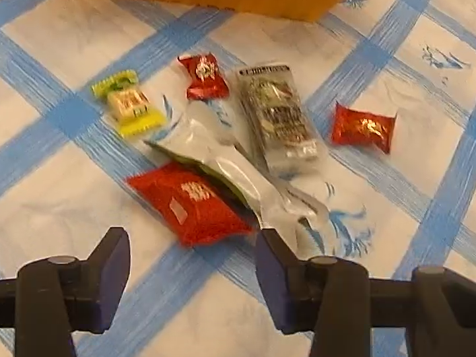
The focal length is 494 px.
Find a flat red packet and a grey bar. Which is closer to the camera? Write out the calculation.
Flat red packet: at (189, 204), depth ≈ 26.0 cm
Grey bar: at (277, 117), depth ≈ 31.5 cm
Compare the depths: 26.0 < 31.5
Closer to the camera: flat red packet
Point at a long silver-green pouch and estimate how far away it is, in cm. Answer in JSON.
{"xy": [232, 170], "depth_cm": 28.6}
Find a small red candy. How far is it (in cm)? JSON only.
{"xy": [204, 76], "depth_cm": 33.4}
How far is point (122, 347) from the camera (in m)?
0.236
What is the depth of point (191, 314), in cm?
25.3
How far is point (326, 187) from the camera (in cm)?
31.3
